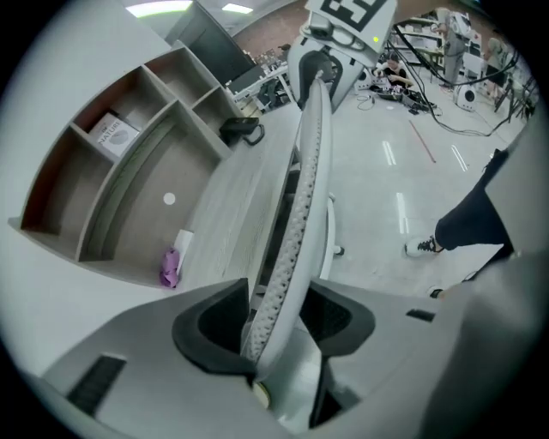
the grey wooden desktop seen at <231, 206> range from camera:
39.9cm
which farther point <357, 131> vs point <166, 243>:
point <357, 131>
the grey wooden desktop seen at <231, 206> distance from point <166, 243>:
35.5cm
d(point <365, 178>, point <198, 177>):
119.7cm
point <198, 177> or point <373, 125> nearer camera:
point <198, 177>
point <373, 125> → point <175, 135> length:
183.5cm
